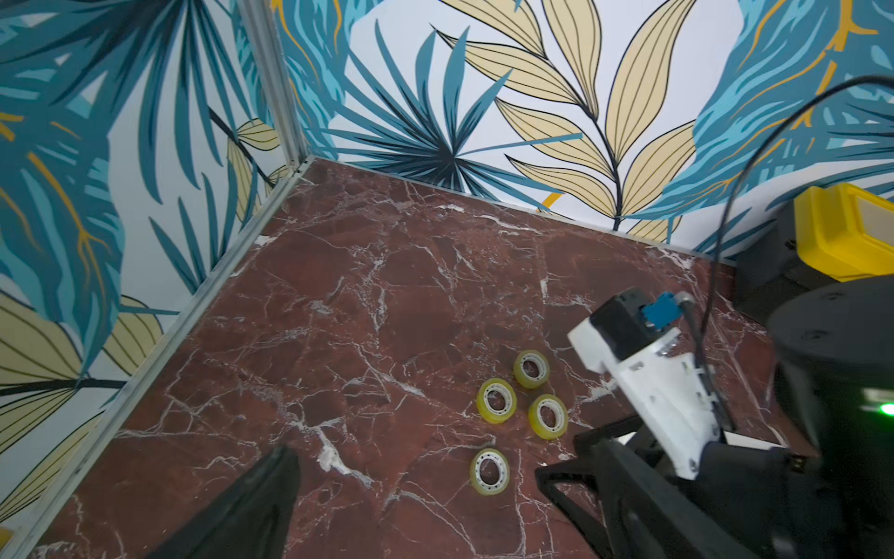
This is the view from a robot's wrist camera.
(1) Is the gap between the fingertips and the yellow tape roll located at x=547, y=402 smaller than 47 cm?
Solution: Yep
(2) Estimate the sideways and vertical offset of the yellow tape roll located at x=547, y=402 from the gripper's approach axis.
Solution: 13.1 cm to the right, 22.6 cm down
